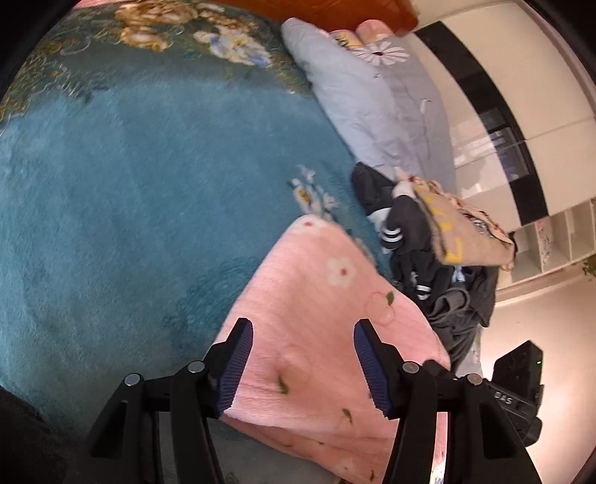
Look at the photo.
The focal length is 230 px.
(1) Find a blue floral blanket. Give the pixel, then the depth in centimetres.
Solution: (130, 205), 15 centimetres
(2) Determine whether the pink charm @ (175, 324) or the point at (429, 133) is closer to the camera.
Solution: not in frame
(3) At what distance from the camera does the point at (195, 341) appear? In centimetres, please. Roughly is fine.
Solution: 16 centimetres
